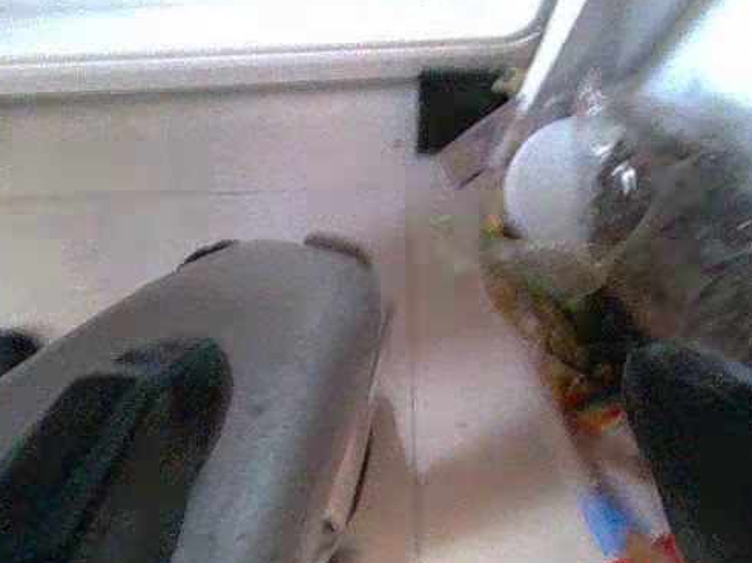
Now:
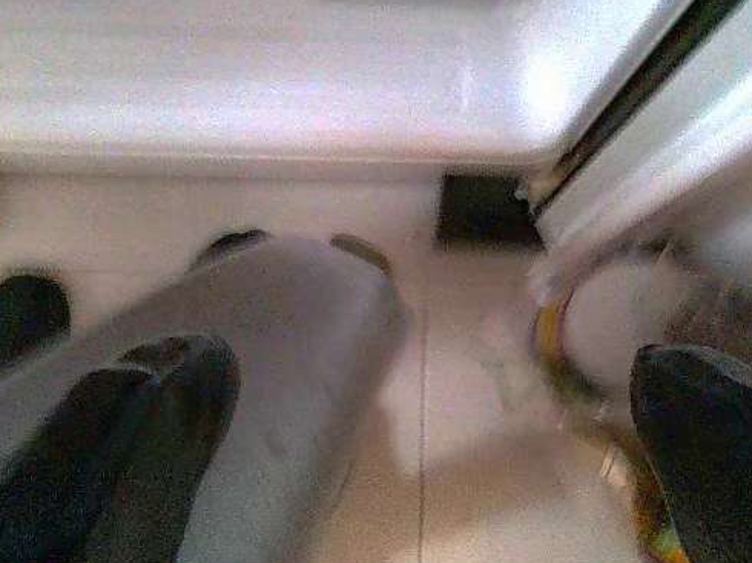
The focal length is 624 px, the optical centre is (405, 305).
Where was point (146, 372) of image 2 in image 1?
on the gripper
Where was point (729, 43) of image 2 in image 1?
out of view
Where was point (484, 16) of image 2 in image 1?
out of view
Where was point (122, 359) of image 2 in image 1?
on the gripper
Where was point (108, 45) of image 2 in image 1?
out of view
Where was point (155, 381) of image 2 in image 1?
on the gripper
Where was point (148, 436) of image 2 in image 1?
on the gripper
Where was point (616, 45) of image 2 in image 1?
out of view
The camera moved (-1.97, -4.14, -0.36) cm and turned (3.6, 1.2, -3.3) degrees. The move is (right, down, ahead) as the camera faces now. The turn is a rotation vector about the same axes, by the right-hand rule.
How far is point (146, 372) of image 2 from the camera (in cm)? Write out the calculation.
In image 1: it moves with the camera, so can't triangulate
Depth ≈ 7.8 cm
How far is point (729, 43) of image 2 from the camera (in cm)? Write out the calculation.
In image 1: out of view, so can't triangulate
Depth ≈ 21.2 cm
